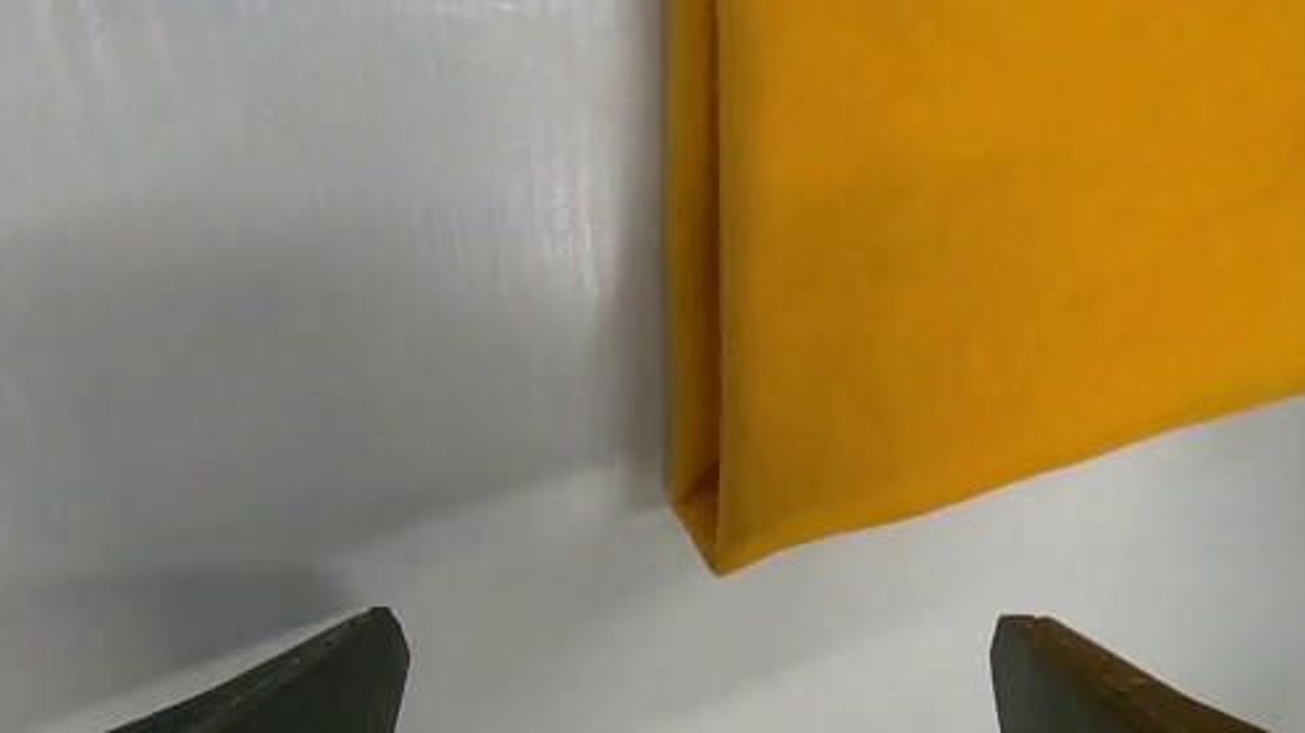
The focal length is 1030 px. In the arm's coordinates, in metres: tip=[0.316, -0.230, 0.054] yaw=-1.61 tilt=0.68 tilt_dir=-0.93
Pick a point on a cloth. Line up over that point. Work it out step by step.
Cloth: pixel (1064, 166)
Spot straight below the gripper: (596, 541)
Gap right in the image ≈ 0.092 m
Gap up in the image ≈ 0.056 m
Image right, in the arm's axes = (cos(yaw), sin(yaw)) = (cos(-1.61), sin(-1.61)) = (-0.039, -0.999)
Image up, in the arm's axes = (-sin(yaw), cos(yaw)) = (0.999, -0.039)
Move = gap right × image right + gap up × image up = 0.092 × (-0.039, -0.999) + 0.056 × (0.999, -0.039) = (0.052, -0.094) m
Target = tip + move = (0.316, -0.230) + (0.052, -0.094) = (0.368, -0.324) m
Length of the move = √(0.052² + (-0.094)²) = 0.107 m
Lined up before the move (within 0.02 m)? 0.107 ≥ 0.02, so no
